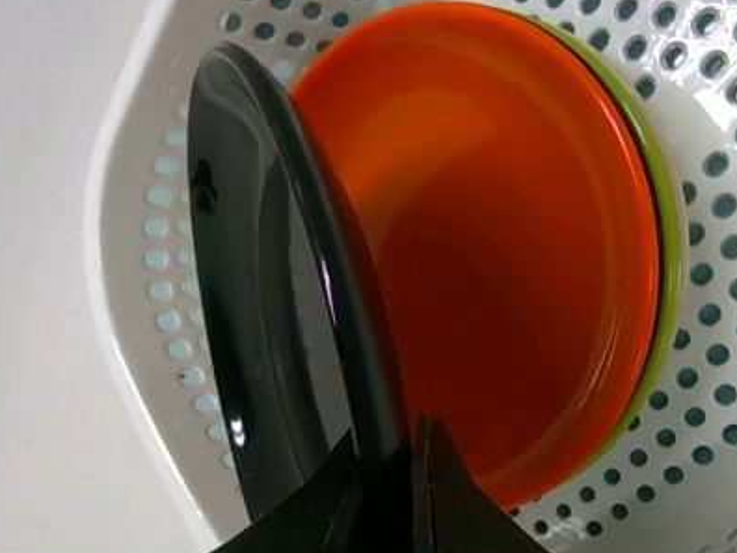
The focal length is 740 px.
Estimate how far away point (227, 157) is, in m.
0.196
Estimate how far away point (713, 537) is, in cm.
22.8
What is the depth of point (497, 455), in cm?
22.1
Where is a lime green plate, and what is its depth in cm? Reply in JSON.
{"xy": [665, 244], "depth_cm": 18.7}
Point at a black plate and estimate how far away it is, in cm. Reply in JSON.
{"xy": [265, 291], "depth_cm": 20.3}
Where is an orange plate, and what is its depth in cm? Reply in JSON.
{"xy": [507, 233], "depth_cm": 21.6}
